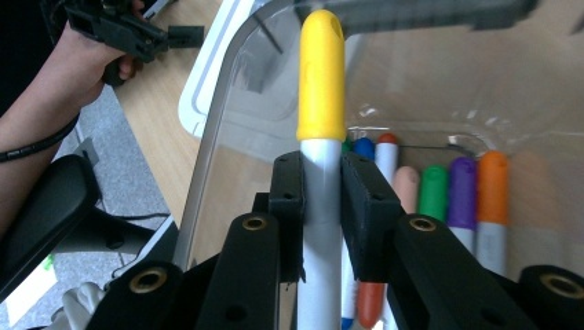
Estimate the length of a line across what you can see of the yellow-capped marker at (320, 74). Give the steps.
True size ≈ 1.6 cm
Edge pixels: (300, 74), (344, 75)
Apparent size = √((344 - 300)² + (75 - 74)²) = 44 px
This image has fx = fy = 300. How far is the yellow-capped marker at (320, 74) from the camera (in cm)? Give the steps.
Depth = focal length · true size / apparent size = 300 · 1.6 / 44 = 10.9 cm
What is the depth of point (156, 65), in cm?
37.0
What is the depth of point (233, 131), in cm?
16.0
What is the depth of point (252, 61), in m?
0.159
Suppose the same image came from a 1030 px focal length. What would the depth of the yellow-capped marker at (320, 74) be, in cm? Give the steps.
Depth = focal length · true size / apparent size = 1030 · 1.6 / 44 = 37.5 cm
